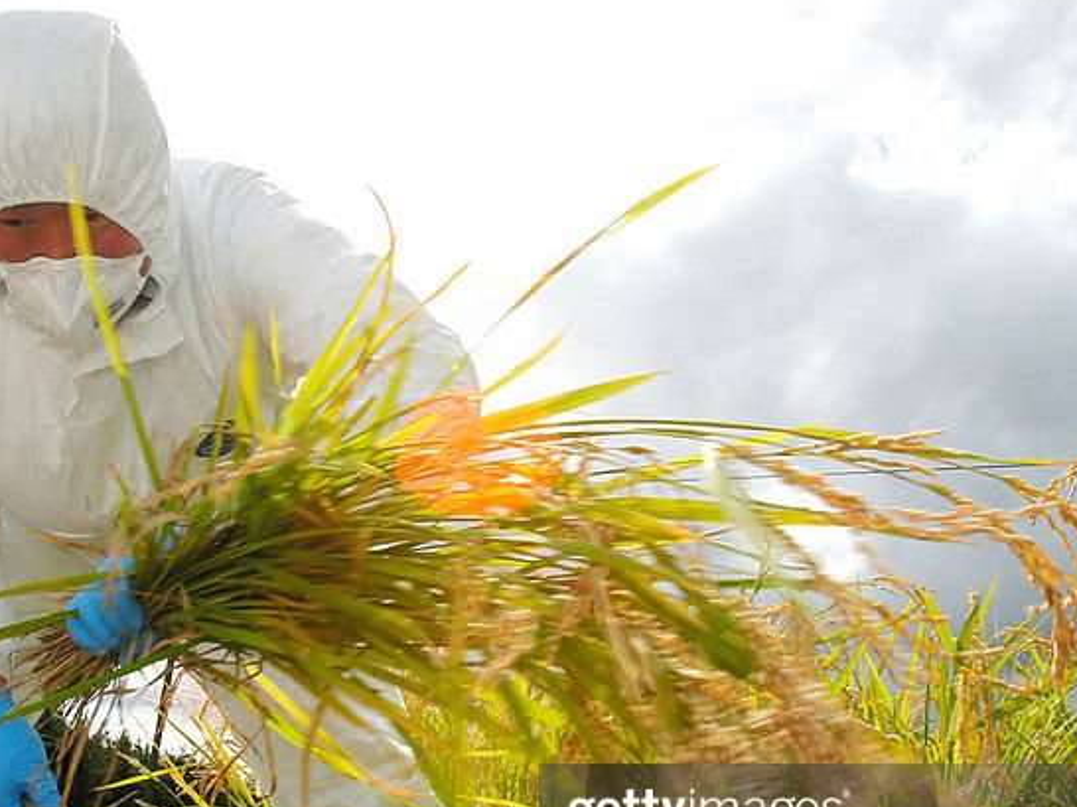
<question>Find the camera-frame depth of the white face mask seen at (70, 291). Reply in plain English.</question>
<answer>Roughly 1.56 m.</answer>
